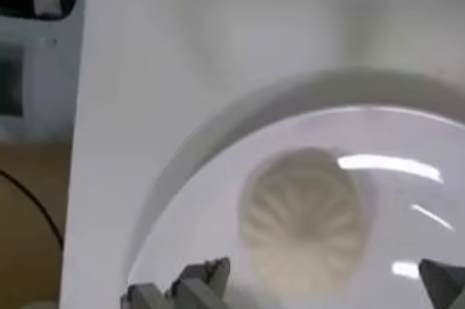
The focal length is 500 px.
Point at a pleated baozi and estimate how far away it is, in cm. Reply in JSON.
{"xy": [298, 218], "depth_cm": 28.5}
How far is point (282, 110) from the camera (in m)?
0.333
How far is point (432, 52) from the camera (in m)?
0.331
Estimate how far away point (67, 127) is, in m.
0.887
